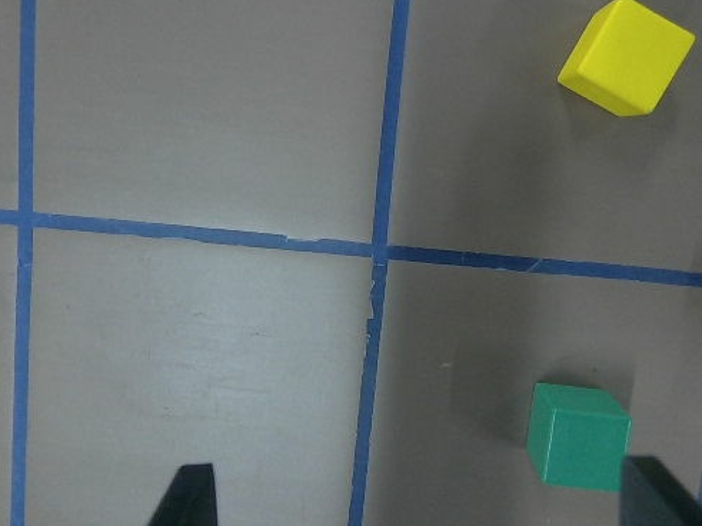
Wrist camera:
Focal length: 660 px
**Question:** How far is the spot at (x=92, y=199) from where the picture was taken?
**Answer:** 44.4 cm

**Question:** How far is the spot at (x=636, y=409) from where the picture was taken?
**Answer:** 45.2 cm

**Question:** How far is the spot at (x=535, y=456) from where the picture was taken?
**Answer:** 43.1 cm

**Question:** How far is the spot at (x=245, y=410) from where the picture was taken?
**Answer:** 46.5 cm

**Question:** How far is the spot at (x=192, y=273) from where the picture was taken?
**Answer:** 45.0 cm

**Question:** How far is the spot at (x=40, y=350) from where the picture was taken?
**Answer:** 46.4 cm

